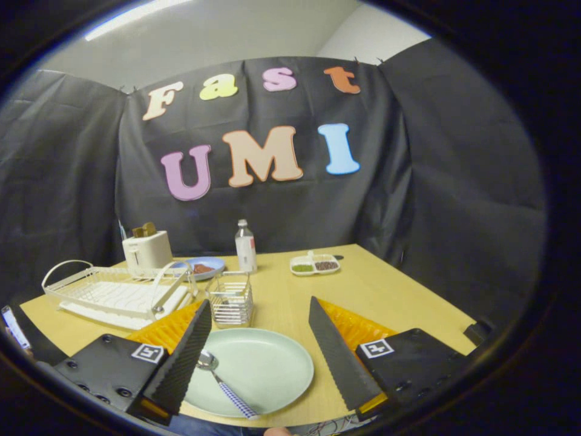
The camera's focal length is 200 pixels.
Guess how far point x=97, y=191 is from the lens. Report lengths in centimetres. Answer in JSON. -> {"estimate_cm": 65.7}
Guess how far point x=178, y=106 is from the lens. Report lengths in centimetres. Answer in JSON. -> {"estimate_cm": 83.0}
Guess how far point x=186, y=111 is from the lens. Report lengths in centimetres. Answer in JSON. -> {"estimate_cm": 84.0}
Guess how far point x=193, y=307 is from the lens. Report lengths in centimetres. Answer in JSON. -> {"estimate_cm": 11.3}
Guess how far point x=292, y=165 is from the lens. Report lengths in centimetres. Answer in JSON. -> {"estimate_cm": 90.2}
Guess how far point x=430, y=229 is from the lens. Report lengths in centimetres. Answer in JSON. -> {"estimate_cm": 76.4}
